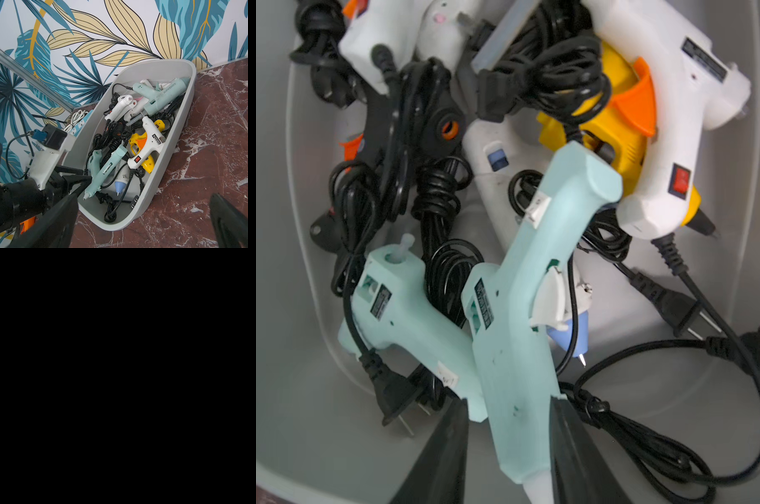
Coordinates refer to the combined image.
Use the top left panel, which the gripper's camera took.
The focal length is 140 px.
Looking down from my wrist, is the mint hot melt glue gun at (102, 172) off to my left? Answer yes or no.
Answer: Yes.
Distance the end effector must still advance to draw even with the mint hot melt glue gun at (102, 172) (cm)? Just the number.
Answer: 20.2
